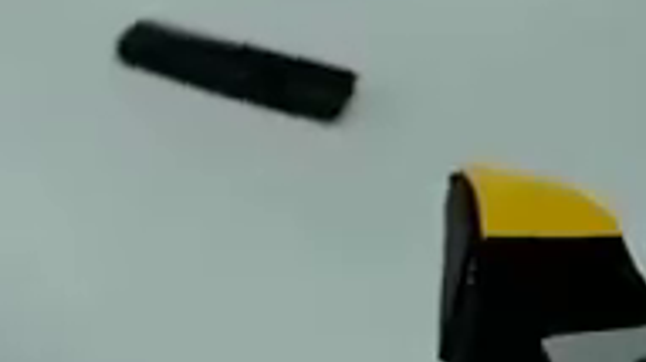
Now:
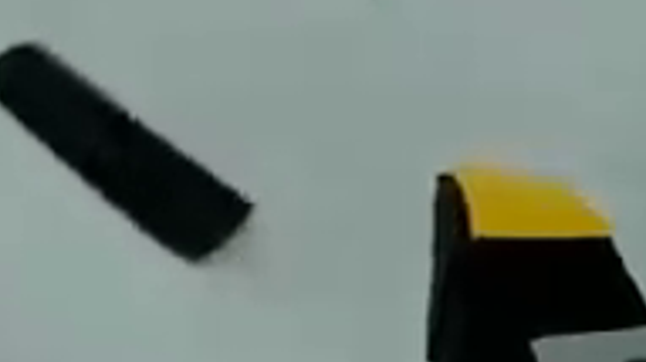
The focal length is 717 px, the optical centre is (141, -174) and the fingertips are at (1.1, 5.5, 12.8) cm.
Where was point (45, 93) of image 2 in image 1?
[166, 49]
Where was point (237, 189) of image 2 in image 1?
[338, 66]
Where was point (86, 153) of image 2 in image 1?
[213, 78]
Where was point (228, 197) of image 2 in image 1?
[334, 74]
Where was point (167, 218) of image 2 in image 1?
[291, 99]
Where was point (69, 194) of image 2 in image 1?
[204, 109]
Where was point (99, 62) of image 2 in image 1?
[189, 19]
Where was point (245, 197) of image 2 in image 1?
[347, 70]
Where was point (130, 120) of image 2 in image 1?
[235, 45]
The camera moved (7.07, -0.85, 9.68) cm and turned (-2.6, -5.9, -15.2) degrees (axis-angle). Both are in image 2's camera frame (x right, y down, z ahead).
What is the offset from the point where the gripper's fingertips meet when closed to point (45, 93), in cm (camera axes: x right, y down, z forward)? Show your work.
Match in image 1: (166, 49)
Lens distortion: significant, but it mostly cancels in the depth
With the camera's turn undone = (166, 49) rotated by (2.6, 5.9, 15.2) degrees = (184, 24)
Disparity in x = 184 - 45 = 139 px
Pixels from centre = 184 - 141 = 43 px
Depth = (focal length * move right - pixels from centre * move ahead) / disparity = (717 * 7.07 - 43 * 9.68) / 139 = (5069.19 - 416.24) / 139 = 4652.95 / 139 = 33.5 cm
Right of the camera: about -4.8 cm
Down from the camera: about 13.2 cm
Offset = (right, down, depth) - fingertips = (-4.8, 13.2, 33.5) - (1.1, 5.5, 12.8) = (-5.9, 7.7, 20.7) cm
Between the fingers? no
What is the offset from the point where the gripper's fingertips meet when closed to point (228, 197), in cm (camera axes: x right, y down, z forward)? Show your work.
Match in image 1: (334, 74)
Lens distortion: significant, but it mostly cancels in the depth
With the camera's turn undone = (334, 74) rotated by (2.6, 5.9, 15.2) degrees = (341, 97)
Disparity in x = 341 - 228 = 113 px
Pixels from centre = 341 - 141 = 200 px
Depth = (focal length * move right - pixels from centre * move ahead) / disparity = (717 * 7.07 - 200 * 9.68) / 113 = (5069.19 - 1936) / 113 = 3133.19 / 113 = 27.7 cm
Right of the camera: about 3.7 cm
Down from the camera: about 15.9 cm
Offset = (right, down, depth) - fingertips = (3.7, 15.9, 27.7) - (1.1, 5.5, 12.8) = (2.6, 10.4, 14.9) cm
Between the fingers? no
